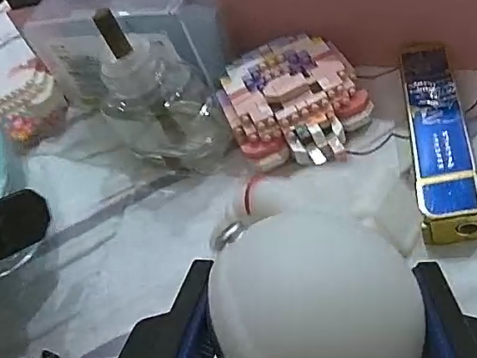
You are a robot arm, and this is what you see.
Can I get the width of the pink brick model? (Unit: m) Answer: 0.048 m.
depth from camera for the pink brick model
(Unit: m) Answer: 0.180 m.
